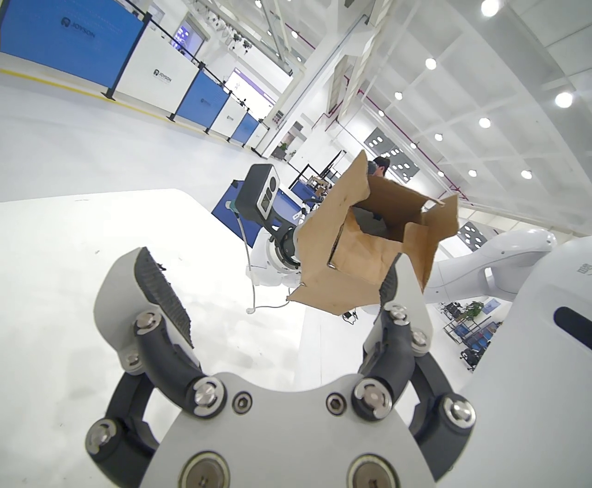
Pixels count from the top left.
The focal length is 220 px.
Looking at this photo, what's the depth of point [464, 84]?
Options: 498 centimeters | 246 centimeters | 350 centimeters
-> 350 centimeters
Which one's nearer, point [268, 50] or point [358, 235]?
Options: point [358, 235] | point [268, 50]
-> point [358, 235]
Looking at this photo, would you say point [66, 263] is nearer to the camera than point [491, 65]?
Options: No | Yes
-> Yes
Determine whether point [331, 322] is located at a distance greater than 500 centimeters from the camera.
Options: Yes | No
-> No
